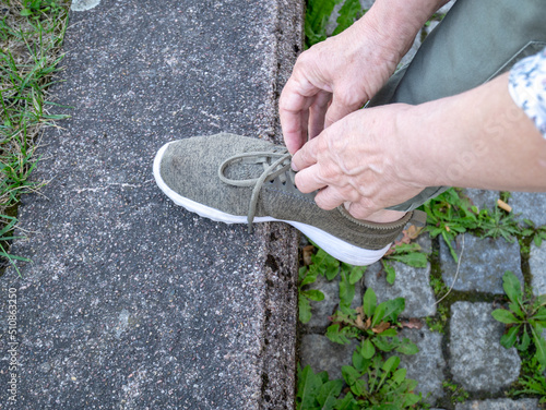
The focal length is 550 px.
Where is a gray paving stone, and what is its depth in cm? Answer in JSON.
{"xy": [479, 349], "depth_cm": 64.1}
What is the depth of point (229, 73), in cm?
65.4
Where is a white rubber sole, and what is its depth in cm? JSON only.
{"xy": [305, 228], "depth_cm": 58.4}
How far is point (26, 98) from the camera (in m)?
0.628
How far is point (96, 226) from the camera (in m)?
0.579
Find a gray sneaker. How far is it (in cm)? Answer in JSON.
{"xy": [263, 194], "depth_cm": 54.8}
